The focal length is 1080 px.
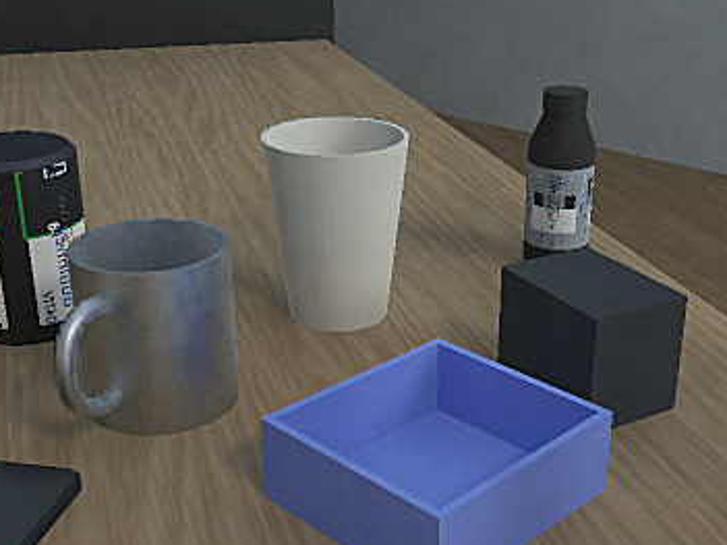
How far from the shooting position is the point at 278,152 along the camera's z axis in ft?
2.019

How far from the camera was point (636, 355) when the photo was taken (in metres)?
0.538

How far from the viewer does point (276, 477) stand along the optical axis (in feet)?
1.592

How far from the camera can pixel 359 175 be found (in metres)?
0.610

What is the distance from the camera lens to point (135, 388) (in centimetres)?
53.9

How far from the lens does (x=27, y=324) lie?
63.6 cm

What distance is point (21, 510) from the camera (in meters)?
0.477

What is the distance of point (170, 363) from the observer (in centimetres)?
53.6
